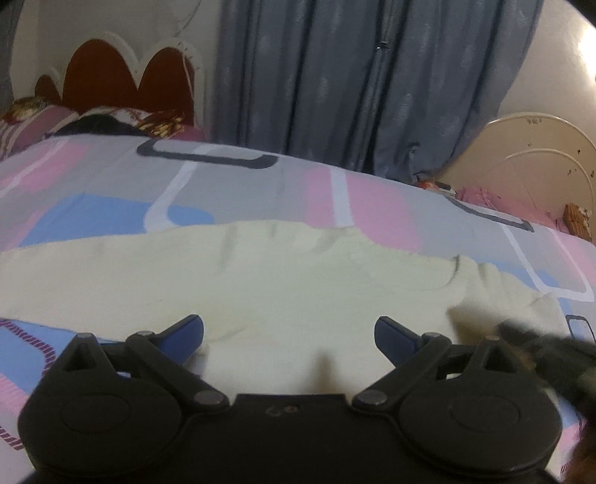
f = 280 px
### In this picture, how far from the camera is the cream sweater seen at 261,283 (centimetres)? Just the number.
25.3

### Is it more than 44 centimetres from the camera to the spot at 168,190?
No

### distance from camera to the spot at 146,247 (centimetres)? Just the number.
25.9

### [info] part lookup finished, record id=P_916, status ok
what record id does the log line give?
the record id is P_916.

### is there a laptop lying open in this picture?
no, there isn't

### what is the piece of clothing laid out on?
a bed with a patterned cover

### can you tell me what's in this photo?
a cream long-sleeved top is spread out on a bed with a patterned cover, with a black gripper in front and curtains behind.

